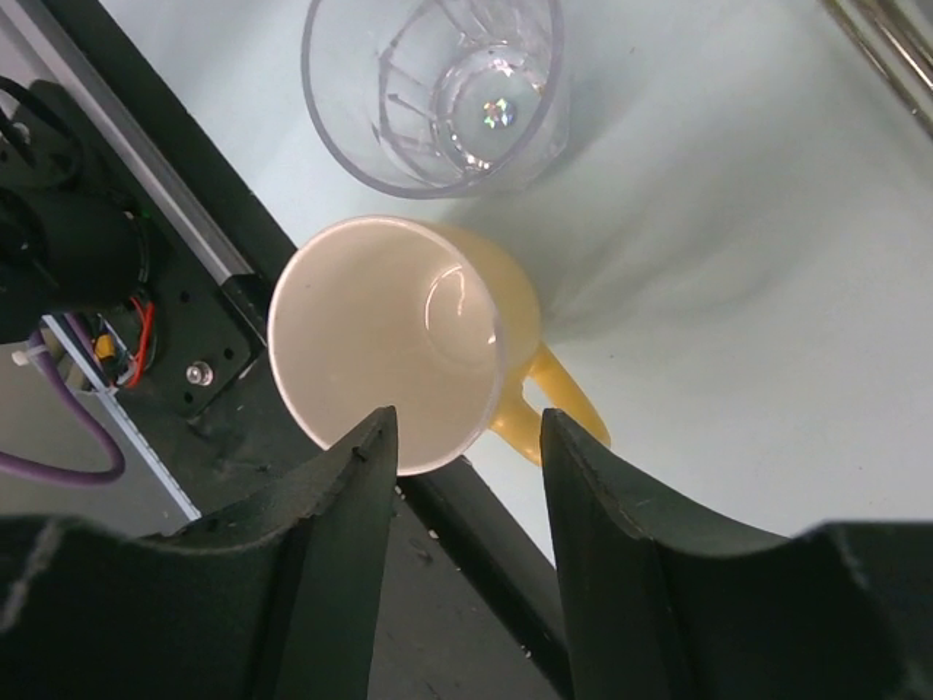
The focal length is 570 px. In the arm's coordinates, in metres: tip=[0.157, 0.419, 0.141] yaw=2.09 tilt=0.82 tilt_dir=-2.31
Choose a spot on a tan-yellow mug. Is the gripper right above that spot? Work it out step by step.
Tan-yellow mug: pixel (413, 317)
Going straight down, the gripper lands at: (490, 402)
Offset right in the image: about -0.066 m
Offset up in the image: about 0.019 m
Image right, in the arm's axes = (cos(yaw), sin(yaw)) = (cos(2.09), sin(2.09)) = (-0.496, 0.868)
Image up, in the arm's axes = (-sin(yaw), cos(yaw)) = (-0.868, -0.496)
Move = offset right * image right + offset up * image up = -0.066 * (-0.496, 0.868) + 0.019 * (-0.868, -0.496) = (0.016, -0.067) m
Goal = tip + move = (0.157, 0.419) + (0.016, -0.067) = (0.173, 0.352) m
Distance to move = sqrt(0.016^2 + (-0.067)^2) = 0.069 m
Lined up (within 0.02 m)? 0.069 >= 0.02, so no
